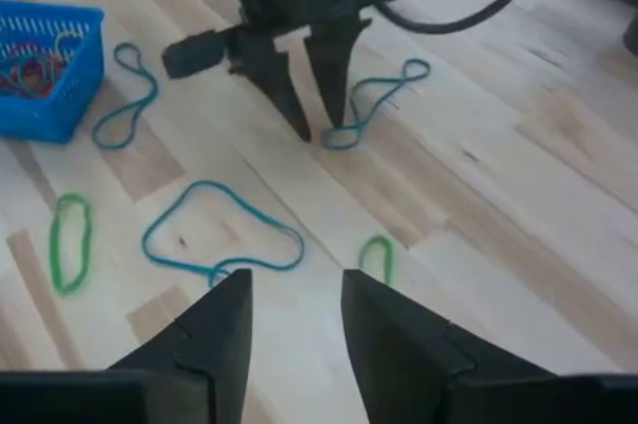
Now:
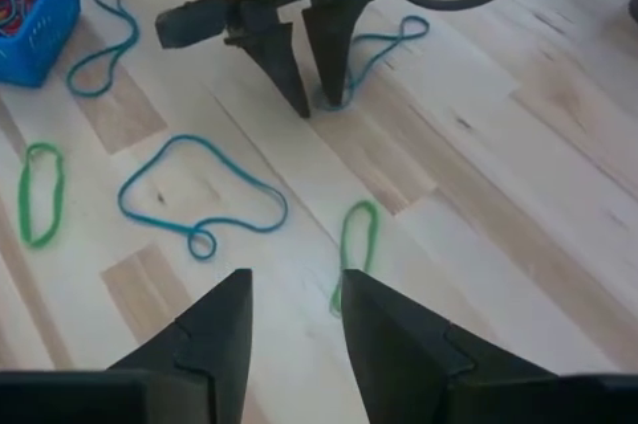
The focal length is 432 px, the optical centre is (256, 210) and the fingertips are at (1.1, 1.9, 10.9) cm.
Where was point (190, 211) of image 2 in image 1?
[210, 253]
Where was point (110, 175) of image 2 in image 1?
[134, 221]
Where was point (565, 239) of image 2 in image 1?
[578, 262]
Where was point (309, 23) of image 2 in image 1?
[311, 54]
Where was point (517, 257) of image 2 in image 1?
[531, 282]
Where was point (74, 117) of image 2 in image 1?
[100, 169]
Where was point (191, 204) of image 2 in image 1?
[211, 246]
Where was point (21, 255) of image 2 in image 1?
[53, 301]
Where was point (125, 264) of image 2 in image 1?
[150, 305]
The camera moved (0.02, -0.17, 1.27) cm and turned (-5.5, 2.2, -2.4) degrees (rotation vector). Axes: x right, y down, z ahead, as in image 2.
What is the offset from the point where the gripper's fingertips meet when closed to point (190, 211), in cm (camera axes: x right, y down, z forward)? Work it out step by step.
In image 1: (210, 253)
Lens distortion: small
Without the rotation = (210, 253) rotated by (5.5, -2.2, 2.4) degrees = (193, 209)
Disparity in x = 193 - 190 = 3 px, too small to triangulate
Depth ≈ 28.2 cm
Right of the camera = (x - centre x) · depth / focal length = (190 - 256) · 28.2 / 432 = -4.3 cm
Down from the camera = (y - centre y) · depth / focal length = (211 - 210) · 28.2 / 432 = 0.1 cm
From the fingertips = (right, down, depth) - fingertips = (-4.3, 0.1, 28.2) - (1.1, 1.9, 10.9) = (-5.4, -1.8, 17.3) cm
Between the fingers? no
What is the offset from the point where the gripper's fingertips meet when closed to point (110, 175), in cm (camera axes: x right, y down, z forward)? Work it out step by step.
In image 1: (134, 221)
Lens distortion: small
Without the rotation = (134, 221) rotated by (5.5, -2.2, 2.4) degrees = (116, 174)
Disparity in x = 116 - 110 = 6 px, too small to triangulate
Depth ≈ 29.2 cm
Right of the camera = (x - centre x) · depth / focal length = (110 - 256) · 29.2 / 432 = -9.9 cm
Down from the camera = (y - centre y) · depth / focal length = (175 - 210) · 29.2 / 432 = -2.4 cm
From the fingertips = (right, down, depth) - fingertips = (-9.9, -2.4, 29.2) - (1.1, 1.9, 10.9) = (-11.0, -4.3, 18.3) cm
Between the fingers? no
